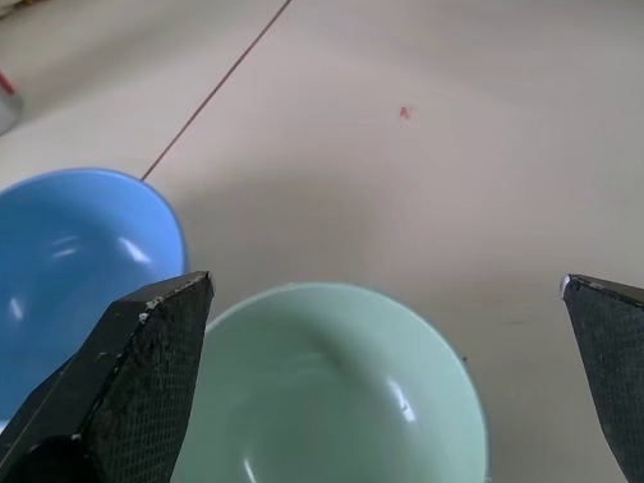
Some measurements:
(1) is the green bowl at <327, 429> further away than 30 cm from cam
Return a boolean.
Solution: false
(2) Let me check the distance from pixel <575, 306> to the green bowl at <327, 429>.
Solution: Roughly 14.9 cm.
(3) Where along the depth axis is pixel <125, 346>, counting from the camera?
Solution: It's about 6.6 cm away.
(4) So which is further, pixel <408, 364> or pixel <575, 306>?
Solution: The farther one is pixel <408, 364>.
(5) distance pixel <587, 258> and pixel <418, 84>
Solution: Best guess: 15.2 cm.
(6) Please tell me the depth of pixel <587, 258> as seen from the camera.
Solution: About 24.7 cm.
